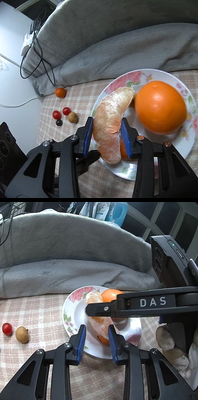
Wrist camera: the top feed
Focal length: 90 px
Q1. What's the distance from my viewpoint to the peeled citrus segment at pixel (111,121)? Tell me briefly.
A1. It's 0.109 meters away.

Q2. How far back from the lens is the spot at pixel (35,68)? Tell me briefly.
A2. That's 0.340 meters.

Q3. the depth at the spot at pixel (179,115)? Tell me briefly.
A3. Estimated at 0.070 meters.

Q4. distance from camera to the spot at pixel (40,113)? Tell me briefly.
A4. Close to 0.459 meters.

Q5. Identify the one closer to the camera: the spot at pixel (40,78) or the spot at pixel (101,123). Tell me briefly.
A5. Pretty sure it's the spot at pixel (101,123).

Q6. Compare the spot at pixel (151,29) with the spot at pixel (138,60): which one is closer to the camera? Tell me briefly.
A6. It's the spot at pixel (151,29).

